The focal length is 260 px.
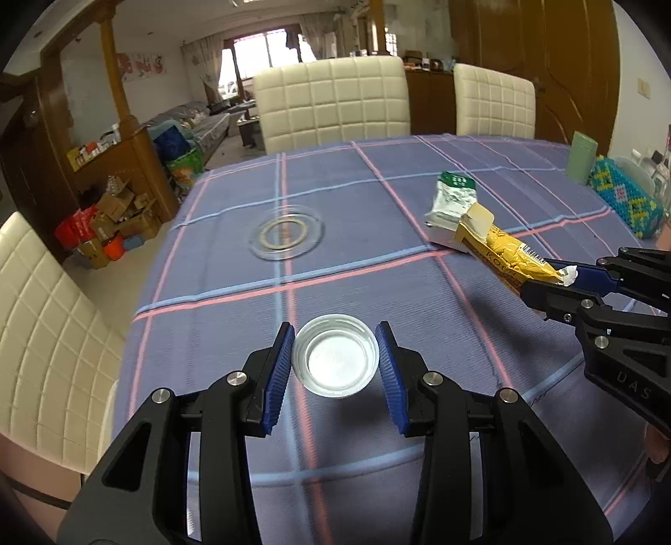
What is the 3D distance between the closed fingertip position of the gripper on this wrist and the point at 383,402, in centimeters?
6.7

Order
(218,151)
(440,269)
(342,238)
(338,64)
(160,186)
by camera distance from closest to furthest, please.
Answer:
(440,269) < (342,238) < (338,64) < (160,186) < (218,151)

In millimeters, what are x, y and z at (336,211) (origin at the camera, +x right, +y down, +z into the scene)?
(3, -71, 314)

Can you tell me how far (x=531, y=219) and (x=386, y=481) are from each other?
34.8 cm

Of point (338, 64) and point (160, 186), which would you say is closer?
point (338, 64)

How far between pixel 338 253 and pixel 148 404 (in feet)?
0.725

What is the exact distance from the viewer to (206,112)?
4016 mm

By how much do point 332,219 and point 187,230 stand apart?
212 mm

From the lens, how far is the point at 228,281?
0.248 meters

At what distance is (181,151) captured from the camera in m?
2.036

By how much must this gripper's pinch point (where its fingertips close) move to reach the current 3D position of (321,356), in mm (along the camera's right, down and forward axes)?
(-6, 5, -15)

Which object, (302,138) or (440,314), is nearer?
(440,314)

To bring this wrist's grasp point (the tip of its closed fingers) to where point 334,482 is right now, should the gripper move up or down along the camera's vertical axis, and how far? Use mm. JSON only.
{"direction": "down", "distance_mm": 95}

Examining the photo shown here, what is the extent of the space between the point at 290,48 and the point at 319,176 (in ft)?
18.914

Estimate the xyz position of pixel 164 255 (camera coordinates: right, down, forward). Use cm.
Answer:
(-23.0, -1.9, 29.5)

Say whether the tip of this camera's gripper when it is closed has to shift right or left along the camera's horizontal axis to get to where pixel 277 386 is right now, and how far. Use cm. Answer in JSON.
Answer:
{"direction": "left", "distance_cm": 2.0}

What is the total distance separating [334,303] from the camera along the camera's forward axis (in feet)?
0.713

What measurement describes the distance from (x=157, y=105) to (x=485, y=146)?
4.517 metres

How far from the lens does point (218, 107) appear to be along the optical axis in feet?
13.899

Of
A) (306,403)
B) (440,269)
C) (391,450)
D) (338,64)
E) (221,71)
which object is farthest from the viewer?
(221,71)

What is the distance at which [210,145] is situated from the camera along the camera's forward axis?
292.9cm

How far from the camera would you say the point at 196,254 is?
28.7 centimetres

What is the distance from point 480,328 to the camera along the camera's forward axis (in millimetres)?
182

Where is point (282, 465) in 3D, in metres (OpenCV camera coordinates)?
(-0.033, 0.125, 0.127)

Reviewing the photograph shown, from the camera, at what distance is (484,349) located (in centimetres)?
16.9

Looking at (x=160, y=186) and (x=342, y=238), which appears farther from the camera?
(x=160, y=186)

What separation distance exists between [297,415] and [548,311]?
165 millimetres
